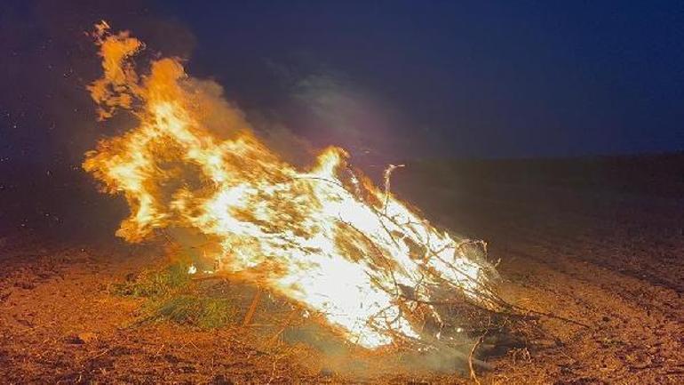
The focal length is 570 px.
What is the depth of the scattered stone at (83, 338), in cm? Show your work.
Edges: (66, 341), (97, 335)
Real size ≈ 30.7 cm
Size in the image = sqrt((97 - 66)^2 + (341 - 335)^2) = 32 px
Depth = focal length * real size / size in the image = 570 * 30.7 / 32 = 546.8 cm
